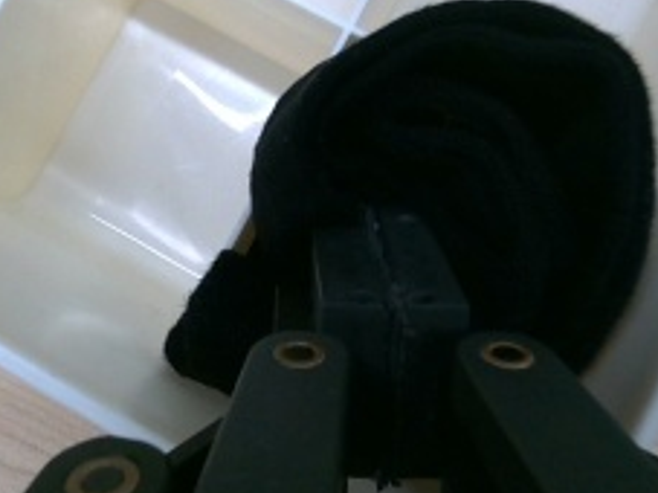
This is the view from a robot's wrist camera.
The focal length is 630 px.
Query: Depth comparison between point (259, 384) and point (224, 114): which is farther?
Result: point (224, 114)
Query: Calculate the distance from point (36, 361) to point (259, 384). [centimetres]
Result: 3.1
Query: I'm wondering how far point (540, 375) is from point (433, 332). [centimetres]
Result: 1.3
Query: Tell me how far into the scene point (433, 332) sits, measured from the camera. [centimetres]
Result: 7.6
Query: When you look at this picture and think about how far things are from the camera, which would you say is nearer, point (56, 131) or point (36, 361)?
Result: point (36, 361)
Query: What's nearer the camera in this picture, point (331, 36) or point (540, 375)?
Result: point (540, 375)
